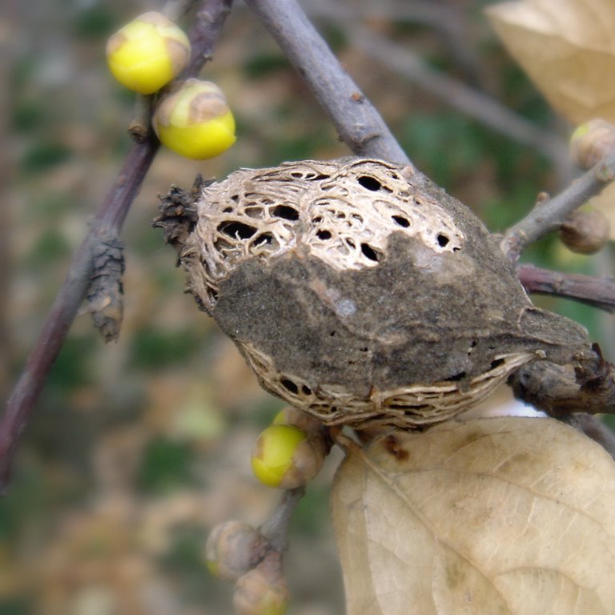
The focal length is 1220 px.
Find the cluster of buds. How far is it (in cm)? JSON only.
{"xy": [178, 102], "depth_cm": 11.2}
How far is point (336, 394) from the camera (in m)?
0.10
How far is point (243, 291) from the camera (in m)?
0.10
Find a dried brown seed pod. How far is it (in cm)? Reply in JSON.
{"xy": [360, 289], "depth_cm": 10.0}
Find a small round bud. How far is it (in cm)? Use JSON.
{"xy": [147, 53], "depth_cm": 11.2}
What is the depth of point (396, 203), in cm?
10.5
